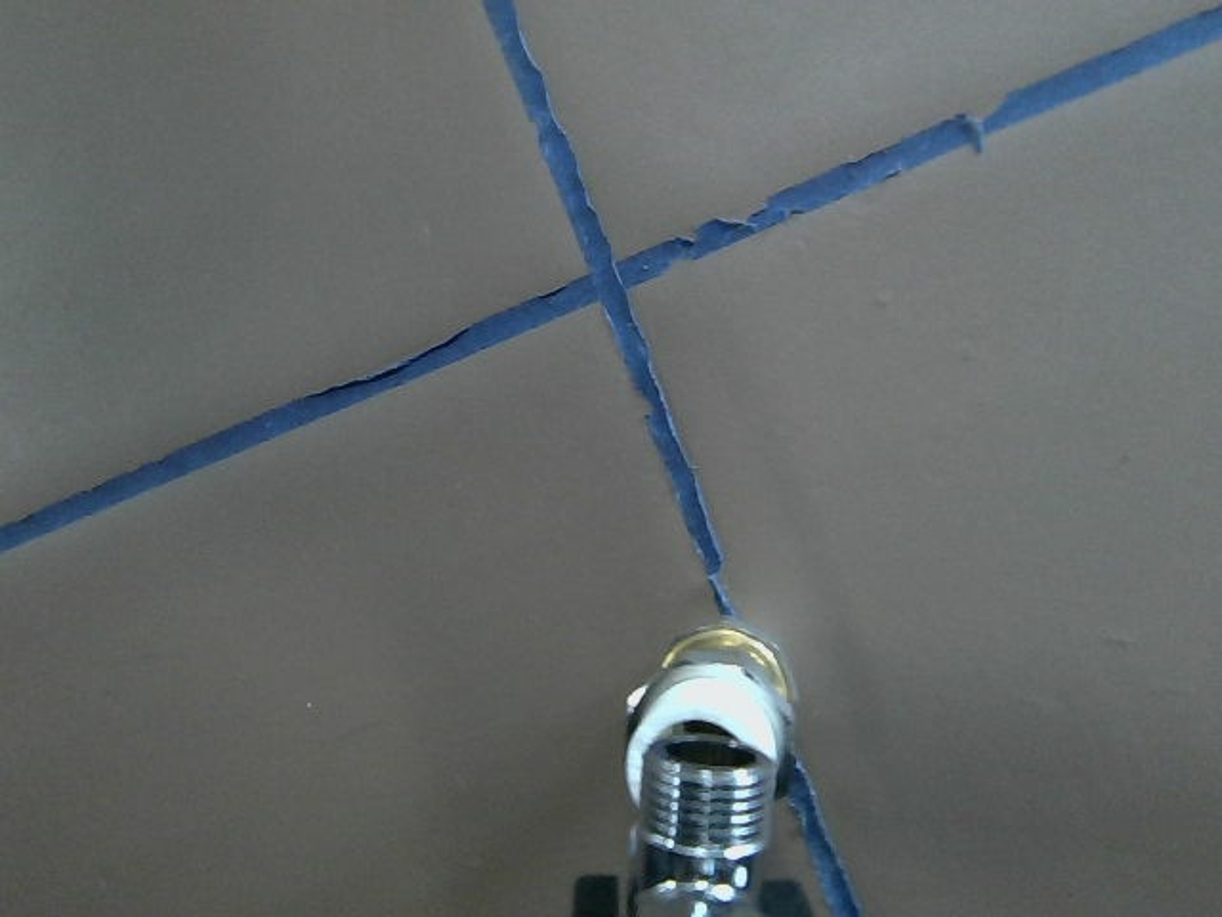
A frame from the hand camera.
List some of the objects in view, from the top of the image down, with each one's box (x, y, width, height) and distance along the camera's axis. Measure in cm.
- blue tape: [485, 0, 237, 577], 30.6 cm
- blue tape: [983, 6, 239, 128], 27.3 cm
- blue tape: [621, 117, 355, 170], 28.2 cm
- blue tape: [0, 279, 594, 275], 32.5 cm
- blue tape: [789, 760, 72, 157], 28.6 cm

